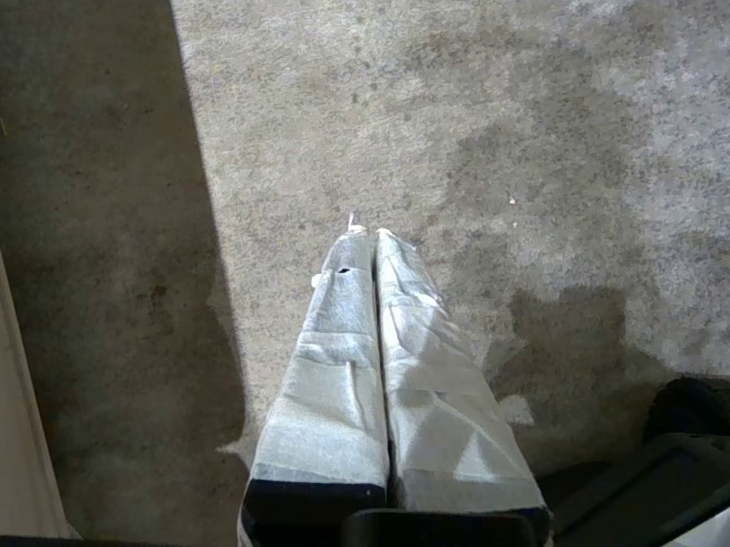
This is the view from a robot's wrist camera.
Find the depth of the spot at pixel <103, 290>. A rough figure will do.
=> 53 cm.
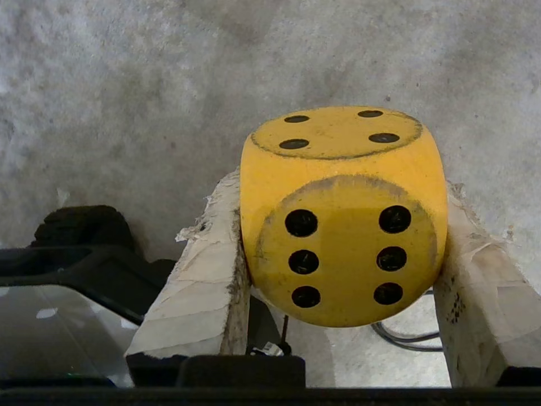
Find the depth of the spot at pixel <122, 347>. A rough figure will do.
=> 33 cm.
